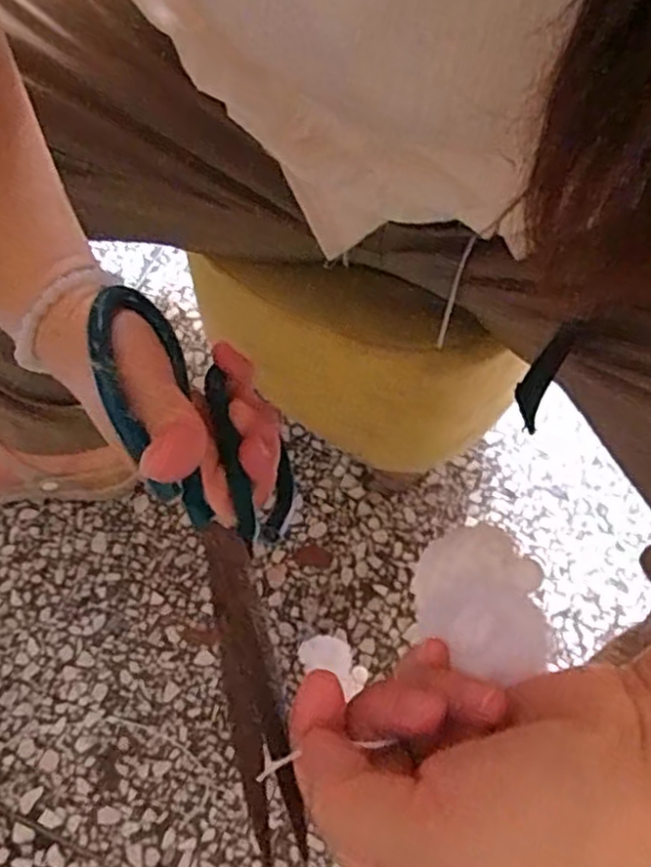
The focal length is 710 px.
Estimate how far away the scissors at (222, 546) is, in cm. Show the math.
Edges: (106, 286), (307, 855)
Physical span parallel to the image plane ~ 22.2 cm
Span in pixels = sqrt((307 - 106)**2 + (855 - 286)**2) = 603 px
Distance = focal length * physical span / span in pixels = 710 * 22.2 / 603 = 26.1 cm
